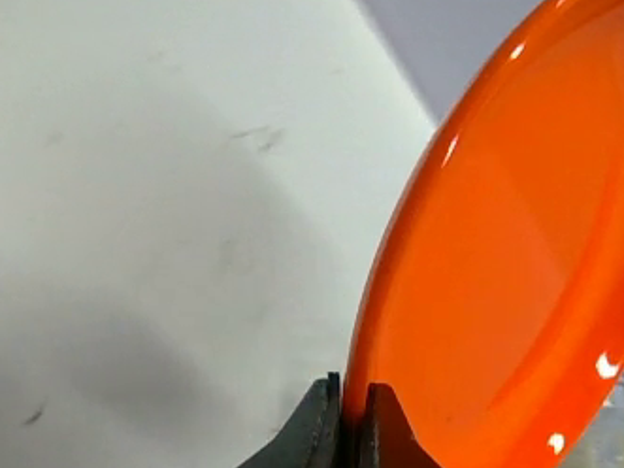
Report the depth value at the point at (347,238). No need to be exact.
Approx. 19 inches
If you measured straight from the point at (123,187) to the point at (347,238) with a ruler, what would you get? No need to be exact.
Approx. 7 inches
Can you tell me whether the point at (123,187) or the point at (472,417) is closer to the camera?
The point at (472,417)
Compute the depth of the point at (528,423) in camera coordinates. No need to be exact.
Approx. 8 inches
